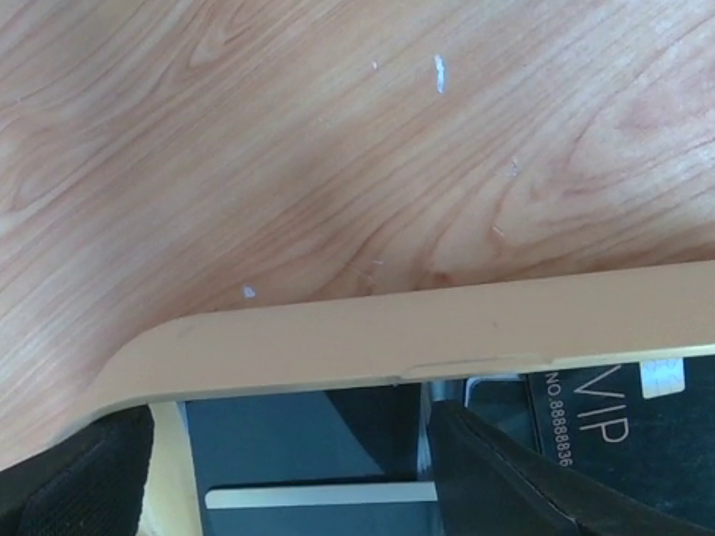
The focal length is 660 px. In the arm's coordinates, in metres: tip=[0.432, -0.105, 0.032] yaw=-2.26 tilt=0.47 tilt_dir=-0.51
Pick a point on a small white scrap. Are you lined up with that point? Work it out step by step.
Small white scrap: pixel (656, 383)
Spot straight below the gripper: (288, 397)
Gap right in the picture ≈ 0.078 m
Gap up in the picture ≈ 0.011 m
Picture right, in the arm's axes = (cos(yaw), sin(yaw)) = (cos(-2.26), sin(-2.26)) = (-0.636, -0.772)
Picture up, in the arm's axes = (-sin(yaw), cos(yaw)) = (0.772, -0.636)
Move = gap right × picture right + gap up × picture up = 0.078 × (-0.636, -0.772) + 0.011 × (0.772, -0.636) = (-0.041, -0.067) m
Target = tip + move = (0.432, -0.105) + (-0.041, -0.067) = (0.391, -0.172) m
Distance to move = √((-0.041)² + (-0.067)²) = 0.079 m
Lined up (within 0.02 m)? 0.079 ≥ 0.02, so no
